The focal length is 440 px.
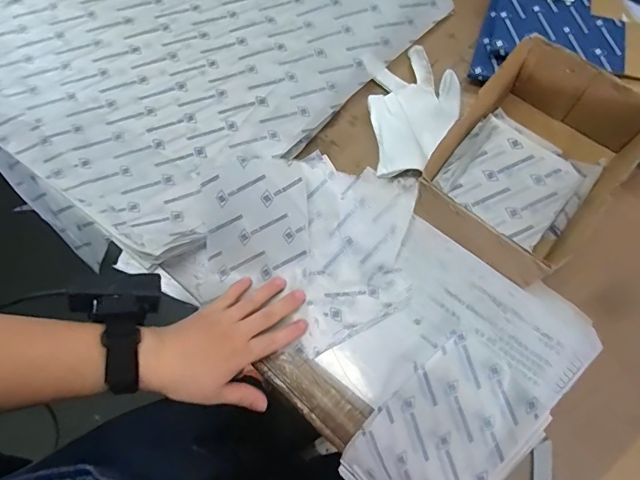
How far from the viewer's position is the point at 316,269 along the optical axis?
478 mm

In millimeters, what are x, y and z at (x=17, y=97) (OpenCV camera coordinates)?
(-358, -169, 555)

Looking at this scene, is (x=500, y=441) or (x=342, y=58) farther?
(x=342, y=58)

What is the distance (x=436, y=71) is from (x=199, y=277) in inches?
15.06

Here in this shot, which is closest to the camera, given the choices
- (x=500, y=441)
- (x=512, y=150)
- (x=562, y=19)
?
(x=500, y=441)

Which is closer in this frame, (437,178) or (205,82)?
(437,178)

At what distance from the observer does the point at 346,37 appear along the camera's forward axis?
0.536 meters

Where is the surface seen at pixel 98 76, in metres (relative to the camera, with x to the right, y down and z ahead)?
(-0.266, -0.198, 0.555)

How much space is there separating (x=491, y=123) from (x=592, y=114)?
11.0cm

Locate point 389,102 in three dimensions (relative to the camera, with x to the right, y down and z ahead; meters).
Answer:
(0.083, -0.164, 0.518)

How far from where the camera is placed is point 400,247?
47.6 centimetres

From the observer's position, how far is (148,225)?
48.1cm

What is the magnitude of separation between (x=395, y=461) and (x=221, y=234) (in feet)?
0.932

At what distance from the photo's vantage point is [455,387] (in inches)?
16.58

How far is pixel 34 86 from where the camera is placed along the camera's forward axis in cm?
55.7

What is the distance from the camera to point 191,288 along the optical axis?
488mm

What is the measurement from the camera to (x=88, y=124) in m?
0.535

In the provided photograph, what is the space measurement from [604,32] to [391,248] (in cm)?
37.1

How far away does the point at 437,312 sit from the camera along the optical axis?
0.454 m

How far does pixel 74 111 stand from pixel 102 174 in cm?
9.3

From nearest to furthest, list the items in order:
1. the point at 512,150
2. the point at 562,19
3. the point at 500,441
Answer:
1. the point at 500,441
2. the point at 512,150
3. the point at 562,19

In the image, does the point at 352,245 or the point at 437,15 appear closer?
the point at 352,245

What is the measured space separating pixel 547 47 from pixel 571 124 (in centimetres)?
9.9
